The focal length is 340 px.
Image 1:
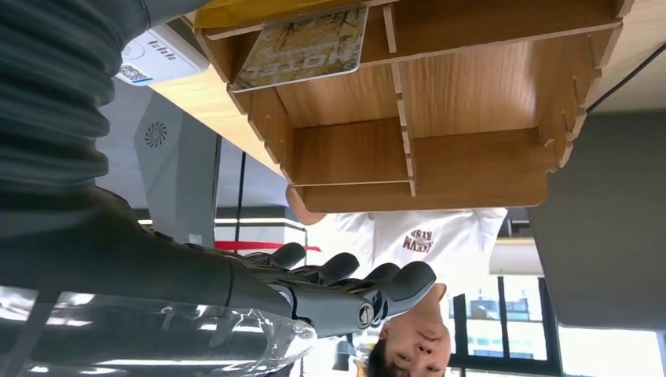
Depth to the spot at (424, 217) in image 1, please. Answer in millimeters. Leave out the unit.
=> 962
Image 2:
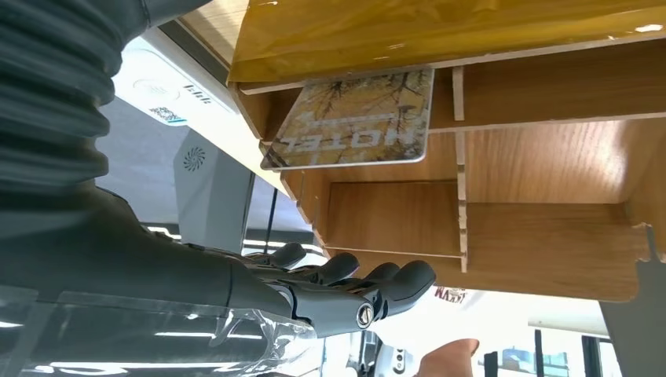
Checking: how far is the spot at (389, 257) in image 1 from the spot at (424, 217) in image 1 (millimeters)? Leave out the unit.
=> 149
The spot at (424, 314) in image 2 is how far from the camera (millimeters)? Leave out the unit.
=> 892
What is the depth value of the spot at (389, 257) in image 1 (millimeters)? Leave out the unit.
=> 952
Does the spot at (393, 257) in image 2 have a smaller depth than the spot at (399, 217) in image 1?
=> yes
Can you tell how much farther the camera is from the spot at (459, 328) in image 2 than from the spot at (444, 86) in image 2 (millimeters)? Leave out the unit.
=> 748
